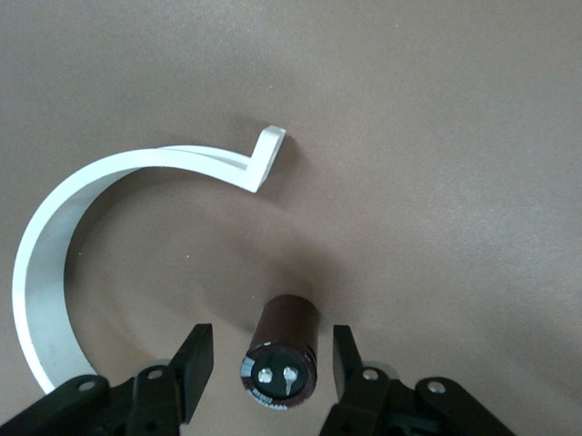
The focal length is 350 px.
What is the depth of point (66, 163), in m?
0.170
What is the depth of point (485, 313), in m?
0.164
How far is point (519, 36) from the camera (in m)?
0.140
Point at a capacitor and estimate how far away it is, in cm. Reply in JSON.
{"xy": [279, 362], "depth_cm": 12.9}
